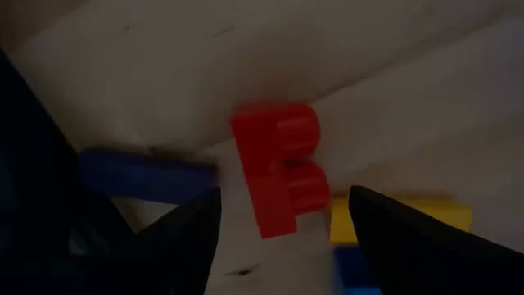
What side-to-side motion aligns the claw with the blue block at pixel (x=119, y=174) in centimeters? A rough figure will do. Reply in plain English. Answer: Roughly 9 centimetres to the left for the blue block at pixel (x=119, y=174).
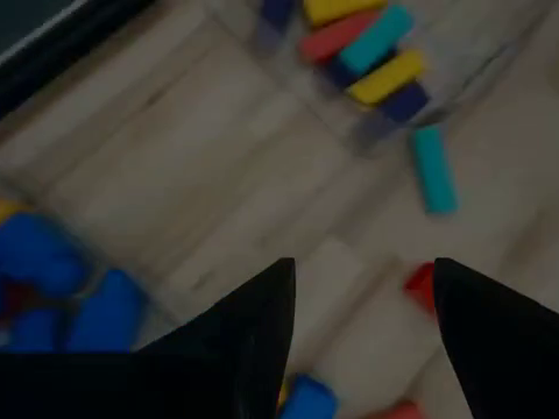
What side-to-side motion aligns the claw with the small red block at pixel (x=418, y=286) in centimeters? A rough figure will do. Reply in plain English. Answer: Roughly 6 centimetres to the right for the small red block at pixel (x=418, y=286).
